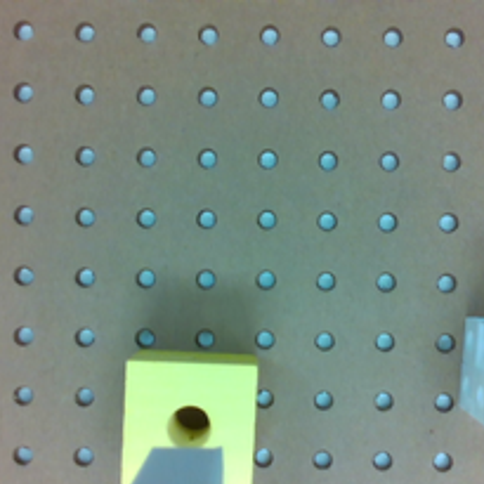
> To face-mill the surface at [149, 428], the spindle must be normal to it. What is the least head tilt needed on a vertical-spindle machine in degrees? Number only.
2
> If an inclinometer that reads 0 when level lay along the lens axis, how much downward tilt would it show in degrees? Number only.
88
